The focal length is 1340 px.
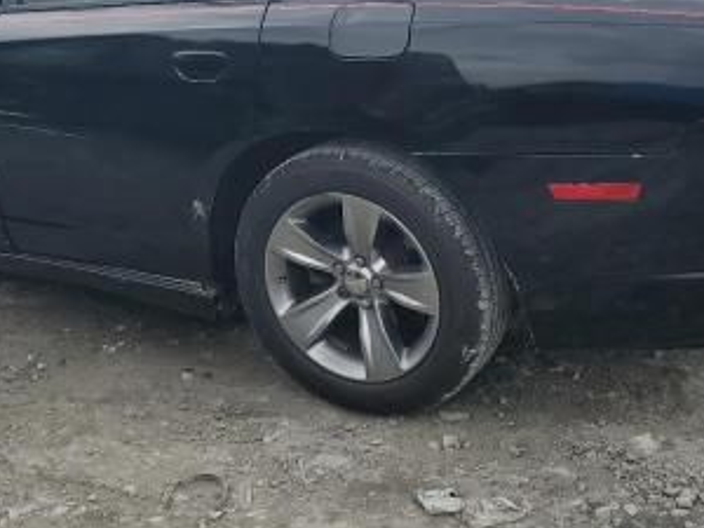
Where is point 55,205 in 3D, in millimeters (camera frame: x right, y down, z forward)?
(-874, -172, 3910)

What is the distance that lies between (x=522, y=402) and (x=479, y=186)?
722mm

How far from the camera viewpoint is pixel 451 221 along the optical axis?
3.26 metres

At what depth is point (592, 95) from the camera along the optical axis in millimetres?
3051

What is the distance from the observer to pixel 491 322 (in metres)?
3.31

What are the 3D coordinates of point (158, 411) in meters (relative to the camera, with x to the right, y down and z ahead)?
(-0.54, 0.41, 3.72)

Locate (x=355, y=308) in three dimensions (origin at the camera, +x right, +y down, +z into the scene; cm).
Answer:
(1, 12, 354)

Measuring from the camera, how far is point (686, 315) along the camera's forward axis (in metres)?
3.18

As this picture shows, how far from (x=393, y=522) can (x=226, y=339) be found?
1.20m

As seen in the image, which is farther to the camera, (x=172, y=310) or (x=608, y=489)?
(x=172, y=310)

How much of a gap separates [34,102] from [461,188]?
1.34m

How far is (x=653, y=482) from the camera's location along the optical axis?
325cm

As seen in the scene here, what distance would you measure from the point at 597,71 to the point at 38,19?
1.69 metres

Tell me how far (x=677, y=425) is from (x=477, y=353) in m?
0.57

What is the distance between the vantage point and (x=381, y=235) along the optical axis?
3.41 metres

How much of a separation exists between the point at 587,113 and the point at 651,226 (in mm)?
292

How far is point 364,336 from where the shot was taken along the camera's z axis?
3.50m

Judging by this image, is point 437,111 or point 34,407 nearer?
point 437,111

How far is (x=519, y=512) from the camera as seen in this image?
10.4 feet

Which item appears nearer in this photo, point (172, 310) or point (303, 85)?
point (303, 85)

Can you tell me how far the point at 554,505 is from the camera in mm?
3180
